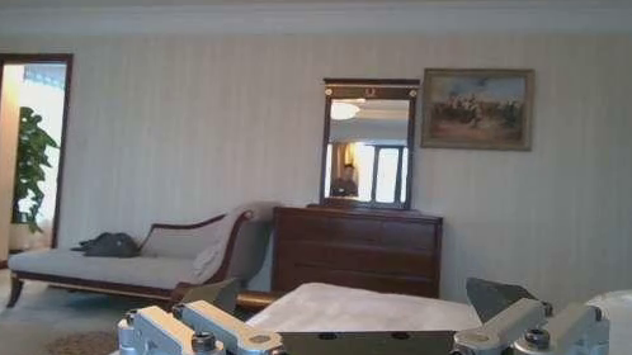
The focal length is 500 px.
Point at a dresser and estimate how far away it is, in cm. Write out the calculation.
Pixel: (382, 250)
Edges: (274, 247), (439, 253)
Apparent size = sqrt((439 - 274)^2 + (253 - 247)^2) = 165 px
Real size ≈ 109.2 cm
Distance = focal length * real size / apparent size = 500 * 109.2 / 165 = 330.9 cm
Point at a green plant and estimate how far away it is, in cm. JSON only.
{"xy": [33, 138], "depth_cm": 508.4}
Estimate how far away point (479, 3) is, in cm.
362.1
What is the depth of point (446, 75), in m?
3.654
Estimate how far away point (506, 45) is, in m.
3.587
